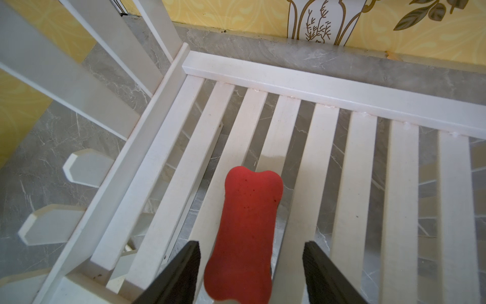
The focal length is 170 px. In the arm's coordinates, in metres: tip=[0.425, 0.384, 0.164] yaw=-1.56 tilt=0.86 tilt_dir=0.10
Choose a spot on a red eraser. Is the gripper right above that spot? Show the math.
Red eraser: pixel (237, 272)
Spot straight below the gripper: (249, 250)
Gap right in the image: about -0.006 m
Gap up in the image: about -0.011 m
Image right, in the arm's axes = (cos(yaw), sin(yaw)) = (cos(-1.56), sin(-1.56)) = (0.011, -1.000)
Image up, in the arm's axes = (-sin(yaw), cos(yaw)) = (1.000, 0.011)
Move = gap right * image right + gap up * image up = -0.006 * (0.011, -1.000) + (-0.011) * (1.000, 0.011) = (-0.011, 0.006) m
New position = tip + move = (0.425, 0.384) + (-0.011, 0.006) = (0.414, 0.390) m
Length of the move = sqrt((-0.011)^2 + 0.006^2) = 0.013 m
Lined up (within 0.02 m)? 0.013 < 0.02, so yes
